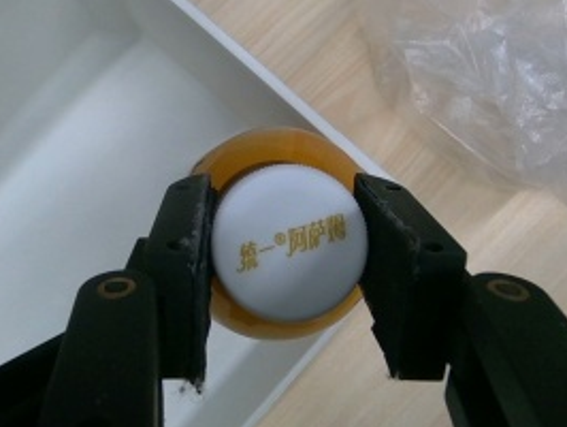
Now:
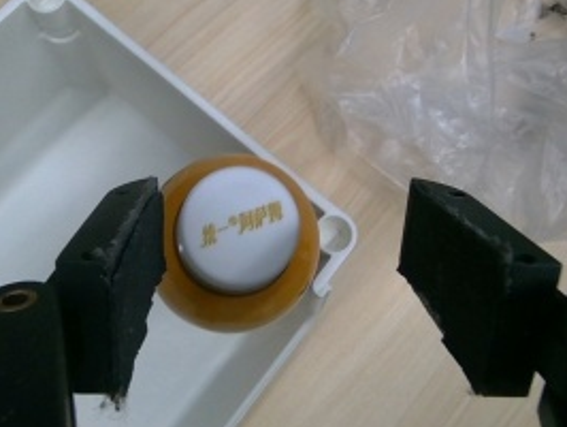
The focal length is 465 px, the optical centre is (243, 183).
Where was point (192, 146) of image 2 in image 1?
[232, 101]
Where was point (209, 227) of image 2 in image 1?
[249, 247]
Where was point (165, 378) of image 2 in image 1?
hidden
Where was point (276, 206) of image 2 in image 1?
[337, 220]
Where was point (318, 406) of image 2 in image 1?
[362, 384]
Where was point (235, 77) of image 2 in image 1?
[282, 19]
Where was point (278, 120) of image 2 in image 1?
[330, 70]
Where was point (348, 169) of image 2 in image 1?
[409, 128]
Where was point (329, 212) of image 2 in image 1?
hidden
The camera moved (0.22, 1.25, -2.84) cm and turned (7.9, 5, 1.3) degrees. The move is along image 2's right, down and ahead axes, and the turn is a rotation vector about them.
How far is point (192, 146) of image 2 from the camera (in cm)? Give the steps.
Match in image 1: (232, 101)
Lens distortion: small
Without the rotation = (232, 101) rotated by (-7.9, -5, -1.3) degrees = (190, 166)
Parallax in y = 166 - 146 = 20 px
Pixels from centre = 166 - 183 = -17 px
Depth = (focal length · move down - pixels from centre · move ahead) / parallax = (465 · 1.25 - (-17) · (-2.84)) / 20 = (581.25 - 48.28) / 20 = 532.97 / 20 = 26.6 cm
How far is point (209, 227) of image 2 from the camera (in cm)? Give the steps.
Match in image 1: (249, 247)
Lens distortion: small
Without the rotation = (249, 247) rotated by (-7.9, -5, -1.3) degrees = (210, 315)
Parallax in y = 315 - 227 = 88 px
Pixels from centre = 315 - 183 = 132 px
Depth = (focal length · move down - pixels from centre · move ahead) / parallax = (465 · 1.25 - 132 · (-2.84)) / 88 = (581.25 - (-374.88)) / 88 = 956.13 / 88 = 10.9 cm
